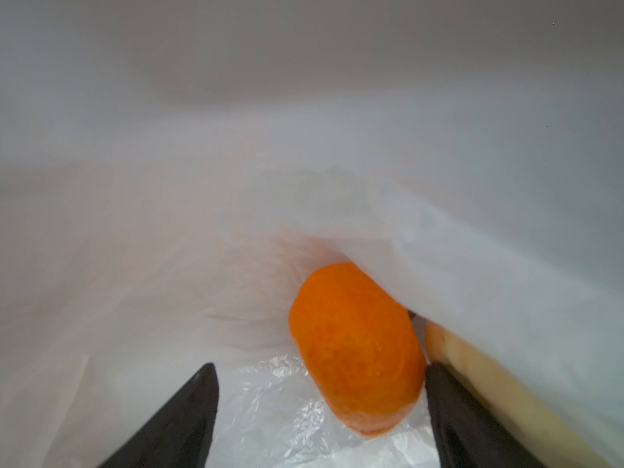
Left of the end effector or right of it, where's the orange fruit @ (354, 344)? Answer: right
How should the TCP move, along its own three axes, to reach the cream fruit @ (479, 373) (metres)? Answer: right by 0.045; up by 0.018; back by 0.011
